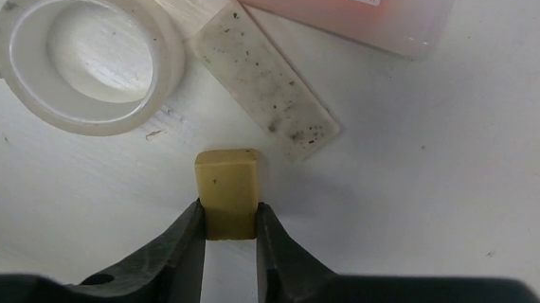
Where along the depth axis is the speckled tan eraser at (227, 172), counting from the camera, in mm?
About 129 mm.
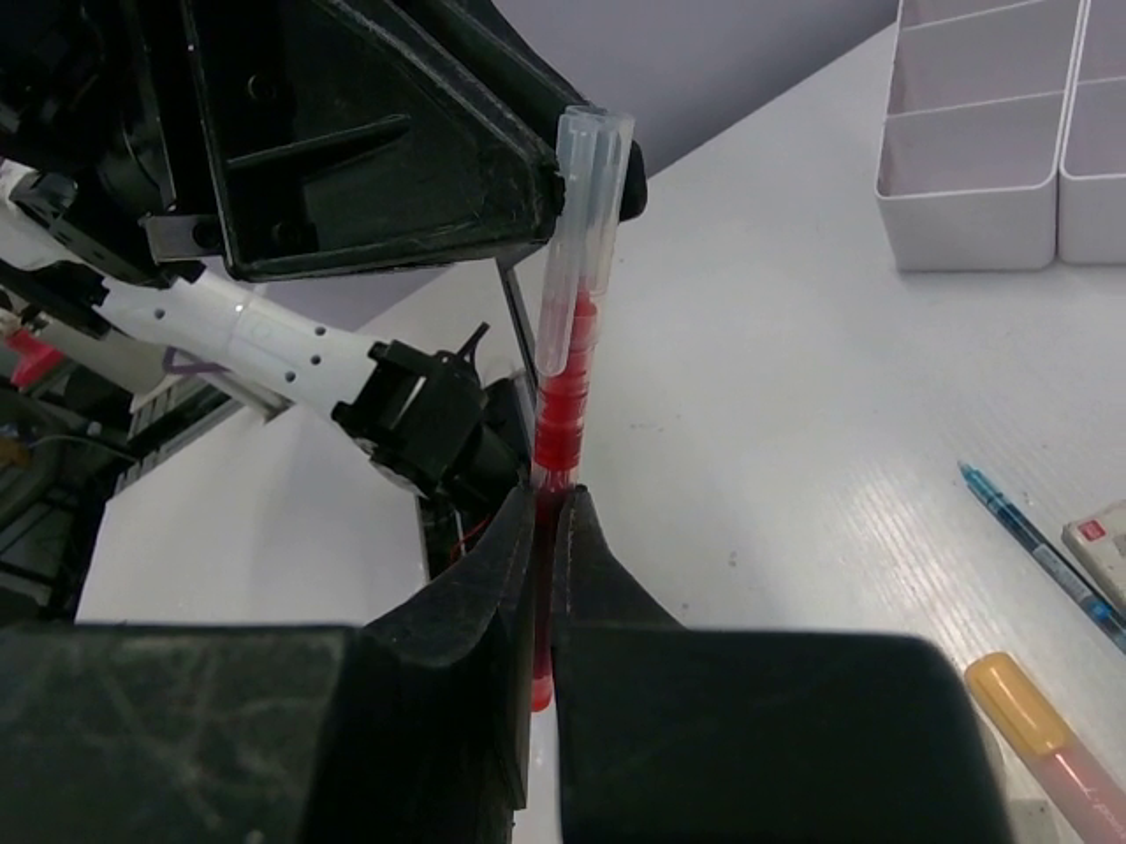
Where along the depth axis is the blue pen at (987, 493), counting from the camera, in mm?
About 364 mm.
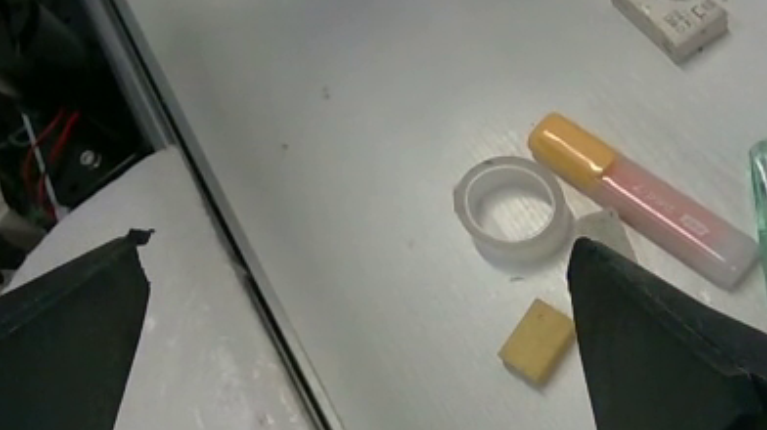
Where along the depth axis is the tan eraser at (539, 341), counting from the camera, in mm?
About 341 mm.
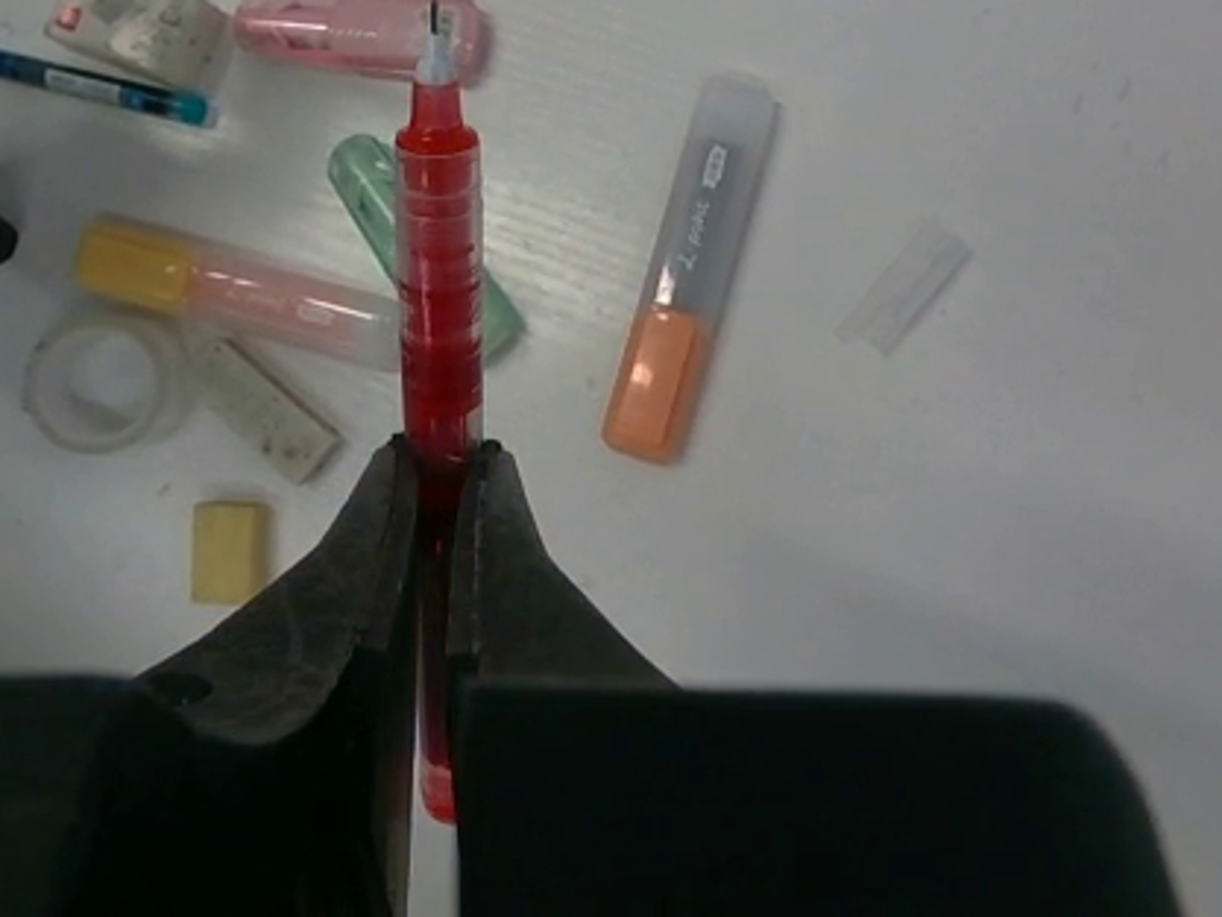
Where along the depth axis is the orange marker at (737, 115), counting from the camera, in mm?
About 350 mm.
